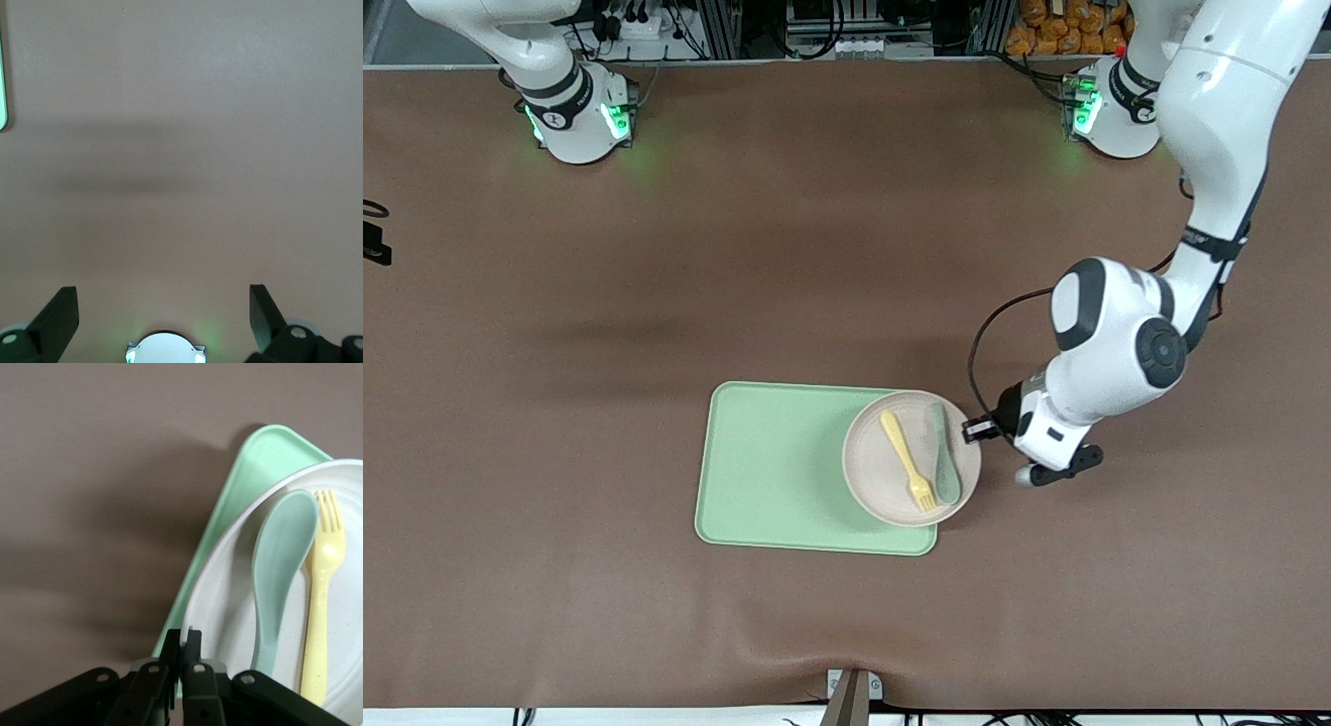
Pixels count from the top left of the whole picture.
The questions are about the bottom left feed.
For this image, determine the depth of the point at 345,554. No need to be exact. 18 centimeters from the camera.
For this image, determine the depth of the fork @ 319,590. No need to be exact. 18 centimeters from the camera.
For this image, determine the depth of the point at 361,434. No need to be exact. 28 centimeters from the camera.
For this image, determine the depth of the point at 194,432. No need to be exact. 23 centimeters from the camera.
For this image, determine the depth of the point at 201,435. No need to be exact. 23 centimeters from the camera.
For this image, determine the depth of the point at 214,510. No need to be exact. 25 centimeters from the camera.
